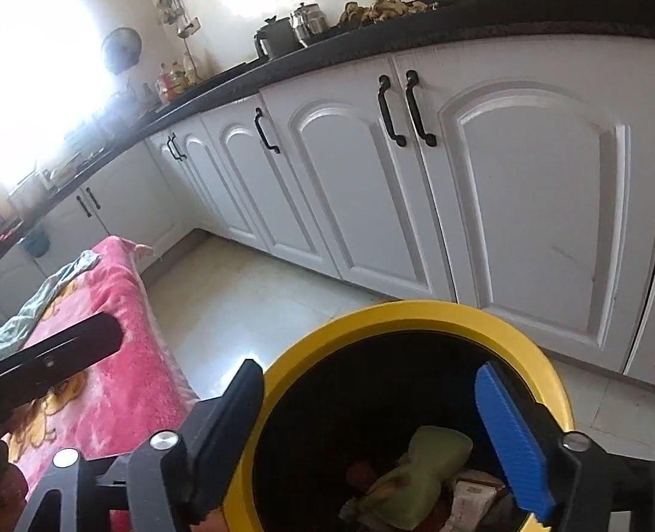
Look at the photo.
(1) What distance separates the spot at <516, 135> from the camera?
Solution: Somewhere near 421mm.
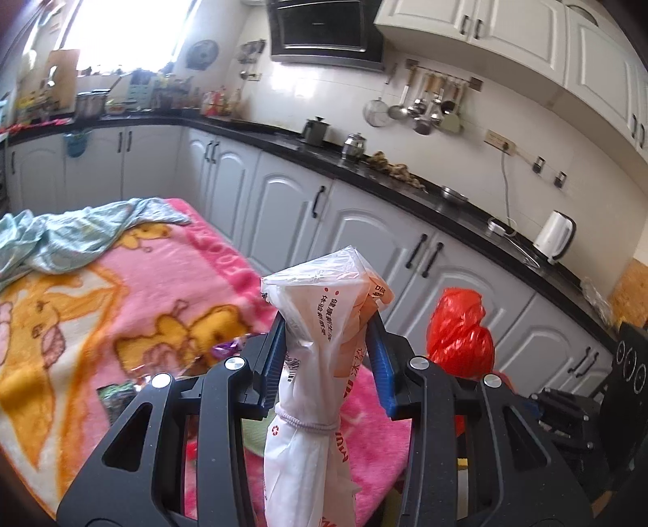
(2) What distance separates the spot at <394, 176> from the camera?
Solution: Somewhere near 1083mm.
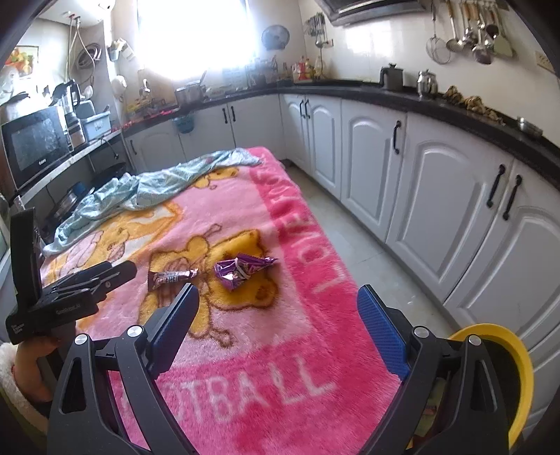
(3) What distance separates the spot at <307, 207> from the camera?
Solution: Somewhere near 385mm.
